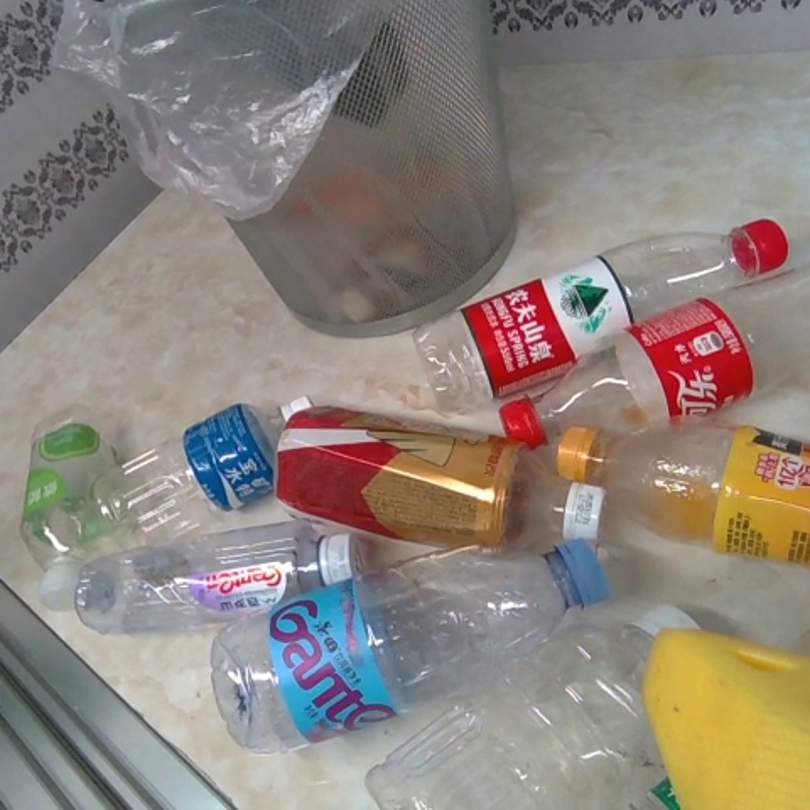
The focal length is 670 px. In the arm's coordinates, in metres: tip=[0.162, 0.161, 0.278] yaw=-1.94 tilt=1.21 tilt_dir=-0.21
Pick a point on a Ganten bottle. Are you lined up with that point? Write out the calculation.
Ganten bottle: at (340, 650)
Where the gripper would land if lowered vertically: below the picture
Error right in the picture ≈ -0.070 m
Error up in the picture ≈ 0.086 m
Picture right, in the arm's axes = (cos(yaw), sin(yaw)) = (cos(-1.94), sin(-1.94)) = (-0.361, -0.933)
Picture up, in the arm's axes = (-sin(yaw), cos(yaw)) = (0.933, -0.361)
Move = error right × picture right + error up × picture up = -0.070 × (-0.361, -0.933) + 0.086 × (0.933, -0.361) = (0.106, 0.034) m
Goal = tip + move = (0.162, 0.161) + (0.106, 0.034) = (0.268, 0.195) m
Length of the move = √(0.106² + 0.034²) = 0.111 m
Lined up (within 0.02 m)? 0.111 ≥ 0.02, so no
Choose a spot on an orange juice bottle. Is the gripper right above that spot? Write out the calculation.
Orange juice bottle: at (773, 515)
Where the gripper would land if lowered vertically: below the picture
Error right in the picture ≈ 0.127 m
Error up in the picture ≈ 0.120 m
Picture right, in the arm's axes = (cos(yaw), sin(yaw)) = (cos(-1.94), sin(-1.94)) = (-0.361, -0.933)
Picture up, in the arm's axes = (-sin(yaw), cos(yaw)) = (0.933, -0.361)
Move = error right × picture right + error up × picture up = 0.127 × (-0.361, -0.933) + 0.120 × (0.933, -0.361) = (0.066, -0.162) m
Goal = tip + move = (0.162, 0.161) + (0.066, -0.162) = (0.228, -0.001) m
Length of the move = √(0.066² + (-0.162)²) = 0.175 m
Lined up (within 0.02 m)? 0.175 ≥ 0.02, so no
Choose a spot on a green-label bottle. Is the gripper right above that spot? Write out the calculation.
Green-label bottle: at (66, 480)
Where the gripper would land if lowered vertically: below the picture
Error right in the picture ≈ -0.282 m
Error up in the picture ≈ 0.249 m
Picture right, in the arm's axes = (cos(yaw), sin(yaw)) = (cos(-1.94), sin(-1.94)) = (-0.361, -0.933)
Picture up, in the arm's axes = (-sin(yaw), cos(yaw)) = (0.933, -0.361)
Move = error right × picture right + error up × picture up = -0.282 × (-0.361, -0.933) + 0.249 × (0.933, -0.361) = (0.334, 0.173) m
Goal = tip + move = (0.162, 0.161) + (0.334, 0.173) = (0.496, 0.334) m
Length of the move = √(0.334² + 0.173²) = 0.376 m
Lined up (within 0.02 m)? 0.376 ≥ 0.02, so no
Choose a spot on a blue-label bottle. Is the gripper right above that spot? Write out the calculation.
Blue-label bottle: at (218, 458)
Where the gripper would land if lowered vertically: below the picture
Error right in the picture ≈ -0.153 m
Error up in the picture ≈ 0.229 m
Picture right, in the arm's axes = (cos(yaw), sin(yaw)) = (cos(-1.94), sin(-1.94)) = (-0.361, -0.933)
Picture up, in the arm's axes = (-sin(yaw), cos(yaw)) = (0.933, -0.361)
Move = error right × picture right + error up × picture up = -0.153 × (-0.361, -0.933) + 0.229 × (0.933, -0.361) = (0.269, 0.060) m
Goal = tip + move = (0.162, 0.161) + (0.269, 0.060) = (0.431, 0.221) m
Length of the move = √(0.269² + 0.060²) = 0.276 m
Lined up (within 0.02 m)? 0.276 ≥ 0.02, so no
